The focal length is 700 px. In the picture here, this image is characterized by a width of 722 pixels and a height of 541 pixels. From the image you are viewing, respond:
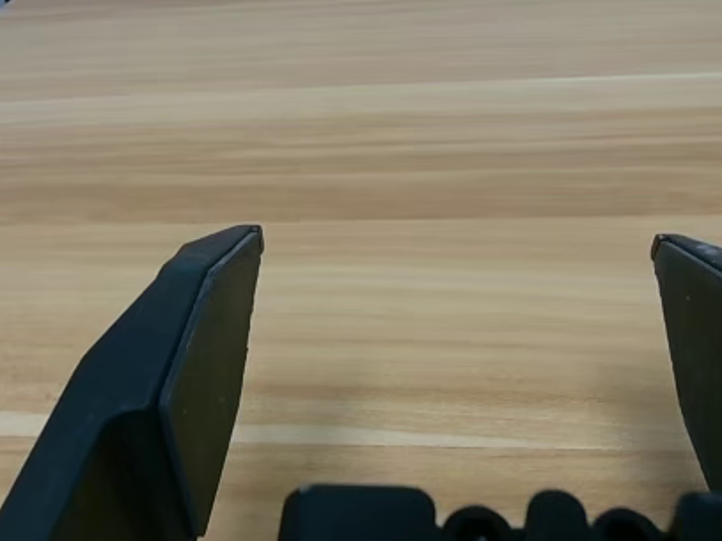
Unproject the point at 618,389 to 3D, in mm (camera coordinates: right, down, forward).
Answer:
(59, 27, 158)

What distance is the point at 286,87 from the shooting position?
11.90 inches

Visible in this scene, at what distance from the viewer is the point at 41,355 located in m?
0.195

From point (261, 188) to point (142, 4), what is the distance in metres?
0.234

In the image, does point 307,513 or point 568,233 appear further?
point 568,233

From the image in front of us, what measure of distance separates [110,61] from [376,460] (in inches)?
10.88

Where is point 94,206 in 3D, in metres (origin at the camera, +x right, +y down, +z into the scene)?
(-0.092, -0.023, 0.249)

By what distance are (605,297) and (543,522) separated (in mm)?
129

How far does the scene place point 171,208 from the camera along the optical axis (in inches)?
9.48

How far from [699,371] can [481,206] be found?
121 mm

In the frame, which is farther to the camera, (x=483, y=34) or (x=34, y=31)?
(x=34, y=31)

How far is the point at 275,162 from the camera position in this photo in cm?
25.5

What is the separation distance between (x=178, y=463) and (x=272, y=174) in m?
0.175

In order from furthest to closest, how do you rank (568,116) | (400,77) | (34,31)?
(34,31) → (400,77) → (568,116)

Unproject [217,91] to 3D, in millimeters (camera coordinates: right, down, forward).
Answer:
(-63, -79, 308)

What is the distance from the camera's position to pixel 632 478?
141 mm

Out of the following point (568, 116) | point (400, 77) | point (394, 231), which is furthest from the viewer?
point (400, 77)

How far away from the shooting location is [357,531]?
62 millimetres

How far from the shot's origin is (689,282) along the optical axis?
106mm

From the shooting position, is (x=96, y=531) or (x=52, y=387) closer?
(x=96, y=531)

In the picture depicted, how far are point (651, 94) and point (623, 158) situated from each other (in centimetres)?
4.7

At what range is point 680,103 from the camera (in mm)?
247

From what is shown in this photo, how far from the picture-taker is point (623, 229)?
0.653 ft
